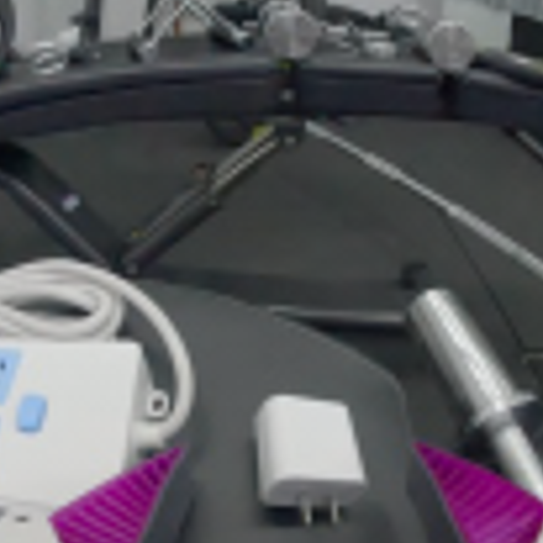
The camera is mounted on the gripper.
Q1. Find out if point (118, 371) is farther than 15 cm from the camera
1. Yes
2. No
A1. 1.

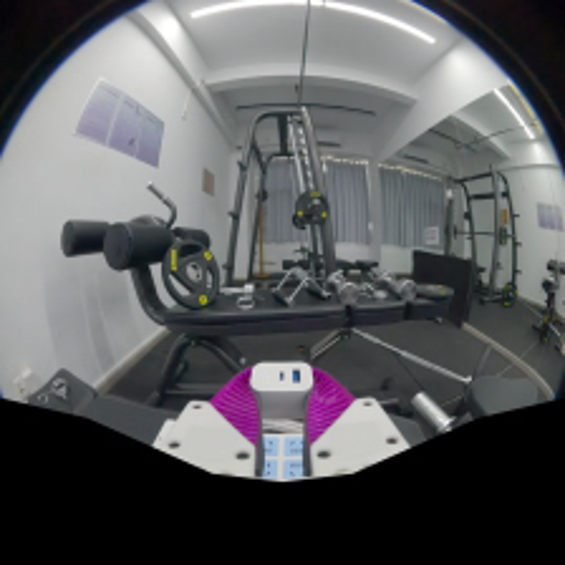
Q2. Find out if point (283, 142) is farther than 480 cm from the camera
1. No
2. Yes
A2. 1.

